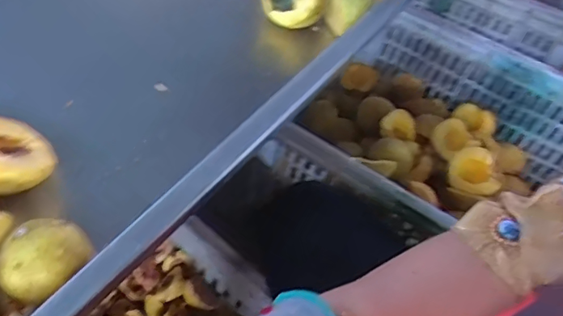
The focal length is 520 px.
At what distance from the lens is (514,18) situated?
0.923 metres

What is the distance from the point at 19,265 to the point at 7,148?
0.337 ft

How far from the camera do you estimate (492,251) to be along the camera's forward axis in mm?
303

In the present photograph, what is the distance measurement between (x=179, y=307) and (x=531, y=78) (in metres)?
0.611

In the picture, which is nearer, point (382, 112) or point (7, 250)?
point (7, 250)

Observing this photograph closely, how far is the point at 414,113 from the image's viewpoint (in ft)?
2.703

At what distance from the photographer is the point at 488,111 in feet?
2.903

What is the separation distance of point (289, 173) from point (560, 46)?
531 mm

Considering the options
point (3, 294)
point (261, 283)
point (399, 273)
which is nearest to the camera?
point (399, 273)

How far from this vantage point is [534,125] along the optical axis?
892 mm

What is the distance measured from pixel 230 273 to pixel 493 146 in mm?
471

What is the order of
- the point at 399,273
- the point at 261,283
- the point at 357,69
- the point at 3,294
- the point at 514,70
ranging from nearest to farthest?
1. the point at 399,273
2. the point at 3,294
3. the point at 261,283
4. the point at 514,70
5. the point at 357,69

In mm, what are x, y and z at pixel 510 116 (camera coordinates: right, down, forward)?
(375, -68, 900)

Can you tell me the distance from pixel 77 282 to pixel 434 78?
0.740 m

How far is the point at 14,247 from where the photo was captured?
0.361m

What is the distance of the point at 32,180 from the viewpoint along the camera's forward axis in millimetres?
399

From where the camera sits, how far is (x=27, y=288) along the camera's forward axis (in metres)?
0.356

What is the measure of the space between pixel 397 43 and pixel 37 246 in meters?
0.704

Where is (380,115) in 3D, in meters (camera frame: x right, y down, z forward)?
(0.153, -0.066, 0.836)

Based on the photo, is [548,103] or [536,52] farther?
[536,52]

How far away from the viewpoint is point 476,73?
0.875 metres

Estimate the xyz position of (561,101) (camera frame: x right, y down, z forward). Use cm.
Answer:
(41.8, -8.6, 82.8)

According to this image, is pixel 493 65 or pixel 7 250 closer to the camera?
pixel 7 250
